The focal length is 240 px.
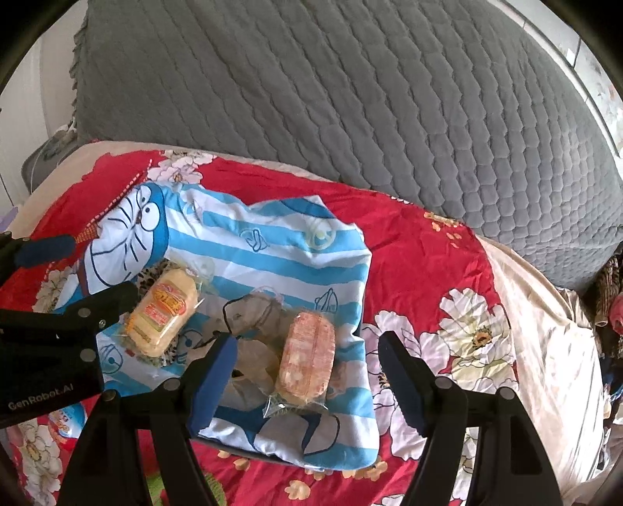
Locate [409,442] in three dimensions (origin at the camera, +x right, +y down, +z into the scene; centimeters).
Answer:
(9.6, 16.3, 17.1)

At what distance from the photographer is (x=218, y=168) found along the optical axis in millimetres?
353

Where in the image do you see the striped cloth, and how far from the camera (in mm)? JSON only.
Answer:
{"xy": [272, 241], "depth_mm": 253}

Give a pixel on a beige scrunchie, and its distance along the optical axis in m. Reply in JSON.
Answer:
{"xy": [253, 315], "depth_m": 0.196}

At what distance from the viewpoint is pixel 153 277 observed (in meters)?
0.207

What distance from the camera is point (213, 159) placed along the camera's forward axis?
364 mm

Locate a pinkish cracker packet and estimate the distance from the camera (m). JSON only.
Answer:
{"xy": [307, 358], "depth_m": 0.167}

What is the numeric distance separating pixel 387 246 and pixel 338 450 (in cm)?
25.3

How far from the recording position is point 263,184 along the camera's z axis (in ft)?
1.127

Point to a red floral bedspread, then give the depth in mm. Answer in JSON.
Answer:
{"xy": [428, 272], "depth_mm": 295}

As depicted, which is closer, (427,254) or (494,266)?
(427,254)

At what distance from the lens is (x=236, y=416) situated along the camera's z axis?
0.540 ft

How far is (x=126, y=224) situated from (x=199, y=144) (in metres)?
0.288

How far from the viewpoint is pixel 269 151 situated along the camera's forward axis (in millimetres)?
423

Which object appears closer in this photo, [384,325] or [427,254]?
[384,325]

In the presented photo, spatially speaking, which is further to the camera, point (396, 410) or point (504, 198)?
point (504, 198)

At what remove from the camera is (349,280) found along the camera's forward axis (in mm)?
233

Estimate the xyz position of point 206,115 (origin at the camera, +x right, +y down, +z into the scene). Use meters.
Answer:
(-0.203, -0.313, 0.369)

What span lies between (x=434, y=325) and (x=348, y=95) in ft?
1.274

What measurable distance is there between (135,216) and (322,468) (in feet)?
1.072

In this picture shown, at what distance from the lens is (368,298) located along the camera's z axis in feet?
0.869
